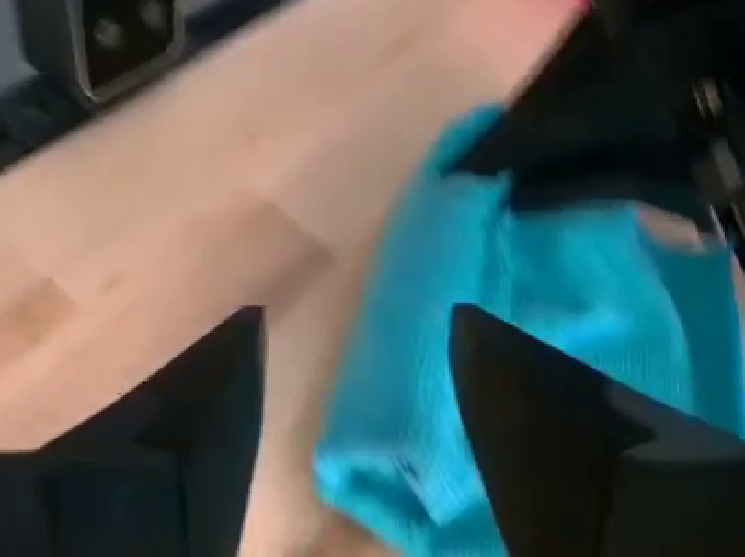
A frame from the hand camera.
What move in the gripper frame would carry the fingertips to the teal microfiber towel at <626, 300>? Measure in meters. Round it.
It's 0.09 meters to the right, 0.04 meters down and 0.08 meters forward.

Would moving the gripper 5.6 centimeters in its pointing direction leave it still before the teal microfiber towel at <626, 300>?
yes

